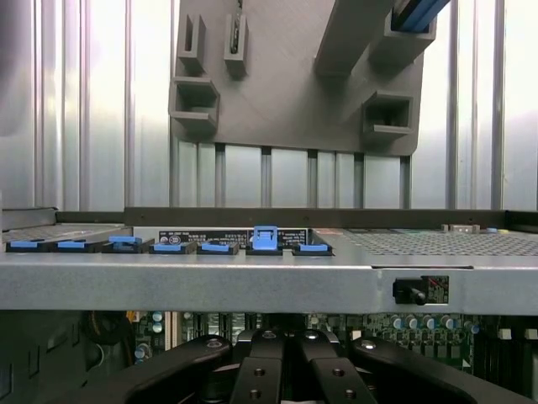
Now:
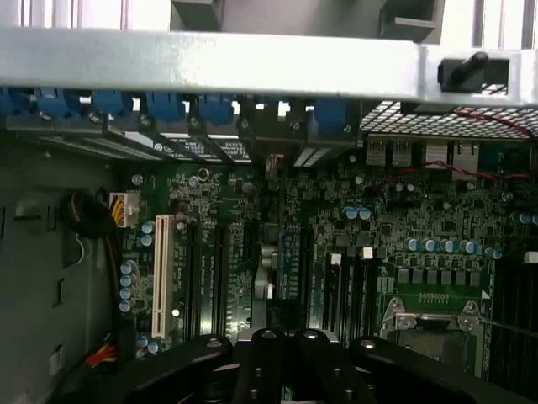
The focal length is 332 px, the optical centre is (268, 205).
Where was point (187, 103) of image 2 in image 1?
hidden
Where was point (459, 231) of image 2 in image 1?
hidden
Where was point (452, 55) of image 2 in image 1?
[403, 275]
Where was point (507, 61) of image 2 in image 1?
[447, 277]
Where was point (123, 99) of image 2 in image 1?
hidden
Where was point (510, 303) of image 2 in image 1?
[489, 371]
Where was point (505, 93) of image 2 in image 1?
[446, 301]
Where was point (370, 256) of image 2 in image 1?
[359, 336]
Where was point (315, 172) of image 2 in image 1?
hidden
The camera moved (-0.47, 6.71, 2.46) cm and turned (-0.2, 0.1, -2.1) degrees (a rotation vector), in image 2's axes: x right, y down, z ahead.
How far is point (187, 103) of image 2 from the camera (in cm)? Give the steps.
Same point in image 1: hidden, so can't triangulate
Depth by eye ~ 12.8 cm
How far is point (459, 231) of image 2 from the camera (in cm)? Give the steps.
Same point in image 1: hidden, so can't triangulate
Depth by eye ~ 24.0 cm
